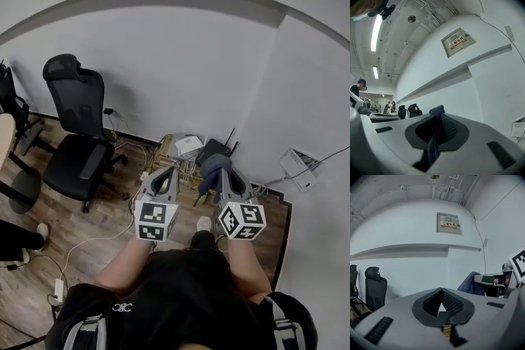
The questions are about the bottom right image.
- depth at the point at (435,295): 84 mm.
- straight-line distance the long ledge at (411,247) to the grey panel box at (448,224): 810 mm.
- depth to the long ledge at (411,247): 817 mm.
